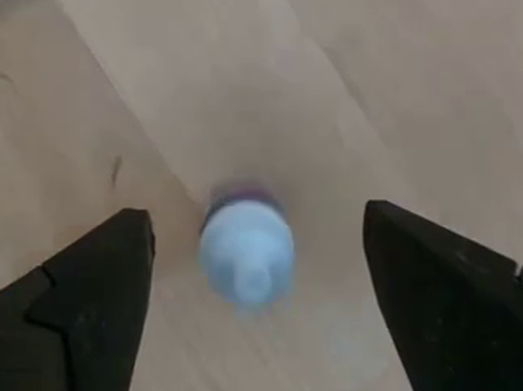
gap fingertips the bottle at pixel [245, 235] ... 0.4 centimeters
